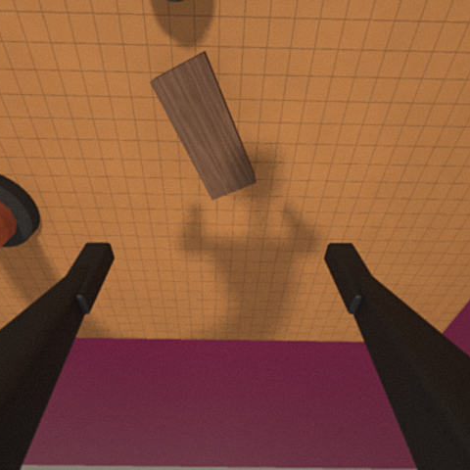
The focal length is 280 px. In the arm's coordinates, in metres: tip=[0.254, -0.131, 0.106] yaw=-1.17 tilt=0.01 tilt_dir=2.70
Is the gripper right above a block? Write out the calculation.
Block: at (205, 125)
Going straight down, the gripper lands at: (220, 128)
Error right in the image ≈ -0.013 m
Error up in the image ≈ 0.002 m
Image right, in the arm's axes = (cos(yaw), sin(yaw)) = (cos(-1.17), sin(-1.17)) = (0.390, -0.921)
Image up, in the arm's axes = (-sin(yaw), cos(yaw)) = (0.921, 0.390)
Move = error right · image right + error up · image up = -0.013 · (0.390, -0.921) + 0.002 · (0.921, 0.390) = (-0.003, 0.013) m
Target = tip + move = (0.254, -0.131) + (-0.003, 0.013) = (0.251, -0.118) m
Length of the move = √((-0.003)² + 0.013²) = 0.013 m
Lined up (within 0.02 m)? 0.013 < 0.02, so yes
